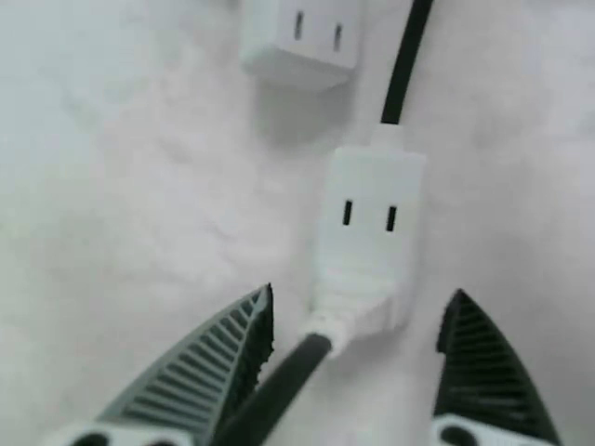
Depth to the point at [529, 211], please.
12.7cm
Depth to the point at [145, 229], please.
15.0cm
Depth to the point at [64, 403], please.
16.1cm
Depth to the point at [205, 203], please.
14.5cm
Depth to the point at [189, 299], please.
14.9cm
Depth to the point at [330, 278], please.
11.2cm
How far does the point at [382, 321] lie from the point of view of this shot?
11.0cm
